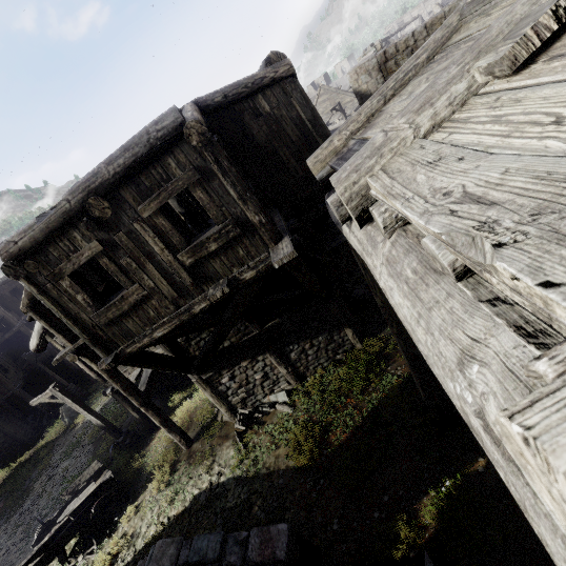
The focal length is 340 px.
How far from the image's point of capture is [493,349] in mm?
1068

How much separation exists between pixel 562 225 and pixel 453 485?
21.1 ft

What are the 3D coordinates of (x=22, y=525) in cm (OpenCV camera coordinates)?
(-1199, 1117, 1503)

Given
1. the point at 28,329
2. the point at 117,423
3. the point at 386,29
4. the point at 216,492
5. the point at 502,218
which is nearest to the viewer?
the point at 502,218

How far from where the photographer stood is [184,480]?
1068 centimetres

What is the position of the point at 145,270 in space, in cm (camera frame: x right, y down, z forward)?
(-280, -24, 683)

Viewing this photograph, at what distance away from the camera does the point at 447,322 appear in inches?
52.2

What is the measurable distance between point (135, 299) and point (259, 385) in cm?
556

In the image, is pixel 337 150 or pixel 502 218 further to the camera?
pixel 337 150

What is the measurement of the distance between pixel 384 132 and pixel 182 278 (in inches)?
213

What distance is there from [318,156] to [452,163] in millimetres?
2977

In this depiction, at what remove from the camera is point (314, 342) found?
10.5m

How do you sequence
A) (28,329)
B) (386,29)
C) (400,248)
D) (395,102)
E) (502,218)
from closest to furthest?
(502,218) < (400,248) < (395,102) < (28,329) < (386,29)

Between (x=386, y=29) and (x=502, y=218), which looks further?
(x=386, y=29)

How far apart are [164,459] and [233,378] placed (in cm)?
449

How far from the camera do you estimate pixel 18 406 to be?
24.9 m

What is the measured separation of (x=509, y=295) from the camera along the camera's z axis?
3.09 feet

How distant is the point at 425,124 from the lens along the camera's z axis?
2189mm

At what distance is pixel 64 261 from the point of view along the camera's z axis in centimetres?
662

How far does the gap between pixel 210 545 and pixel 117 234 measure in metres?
6.38

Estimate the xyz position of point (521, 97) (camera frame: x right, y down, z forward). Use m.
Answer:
(1.14, -0.88, 1.65)

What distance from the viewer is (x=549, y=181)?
3.37ft

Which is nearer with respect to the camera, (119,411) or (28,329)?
(119,411)
